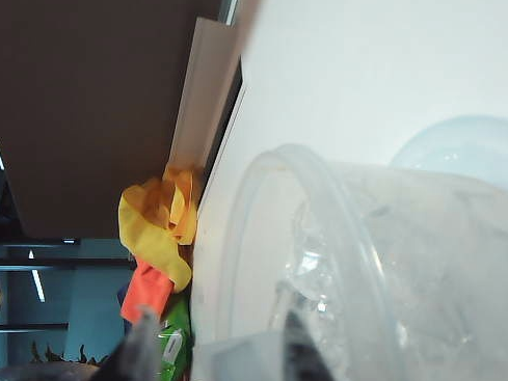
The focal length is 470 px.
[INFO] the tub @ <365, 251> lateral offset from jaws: 3 cm right
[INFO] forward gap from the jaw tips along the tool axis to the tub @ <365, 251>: 1 cm
